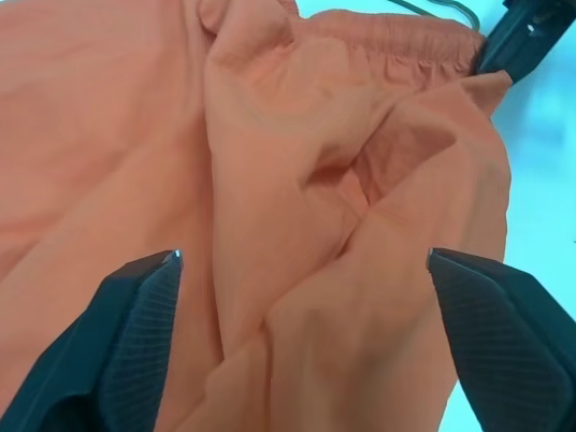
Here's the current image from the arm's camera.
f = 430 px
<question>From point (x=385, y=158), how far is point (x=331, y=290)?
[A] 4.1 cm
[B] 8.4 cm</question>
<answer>[B]</answer>
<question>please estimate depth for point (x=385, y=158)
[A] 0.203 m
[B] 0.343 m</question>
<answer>[A]</answer>
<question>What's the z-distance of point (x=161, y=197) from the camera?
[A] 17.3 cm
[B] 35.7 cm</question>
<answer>[A]</answer>
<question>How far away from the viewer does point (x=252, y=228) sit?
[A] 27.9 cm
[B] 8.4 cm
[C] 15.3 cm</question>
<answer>[C]</answer>
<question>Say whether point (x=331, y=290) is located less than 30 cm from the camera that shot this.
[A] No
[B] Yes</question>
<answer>[B]</answer>
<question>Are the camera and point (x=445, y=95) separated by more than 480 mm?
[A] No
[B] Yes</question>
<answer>[A]</answer>
